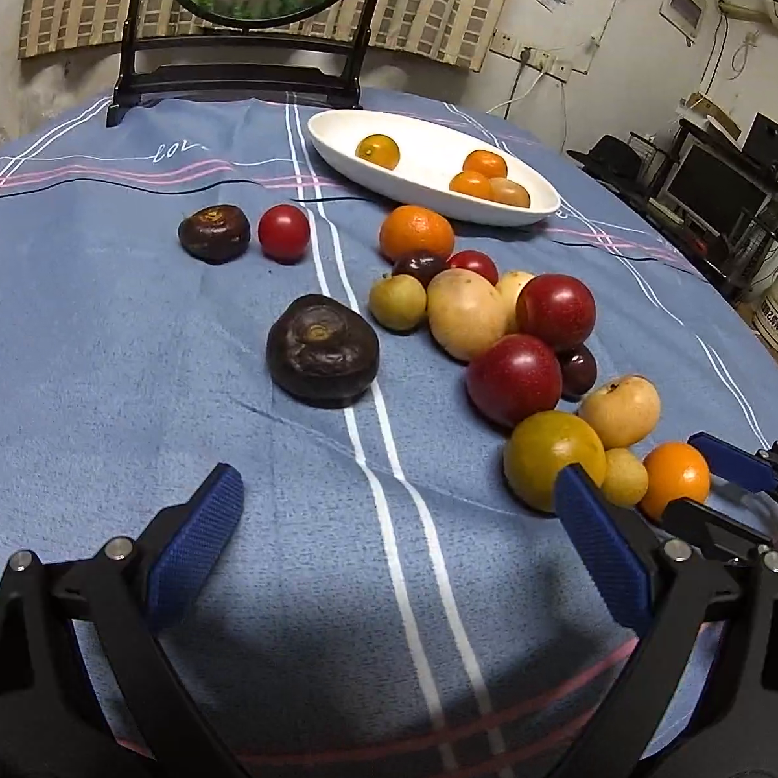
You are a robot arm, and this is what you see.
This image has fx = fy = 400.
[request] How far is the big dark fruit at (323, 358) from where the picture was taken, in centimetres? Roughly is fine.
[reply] approx. 15 centimetres
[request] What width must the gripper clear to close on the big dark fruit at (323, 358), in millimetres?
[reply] approx. 46 millimetres
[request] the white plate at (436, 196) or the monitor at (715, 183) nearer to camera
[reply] the white plate
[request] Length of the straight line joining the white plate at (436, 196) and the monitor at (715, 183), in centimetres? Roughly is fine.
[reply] approx. 157 centimetres
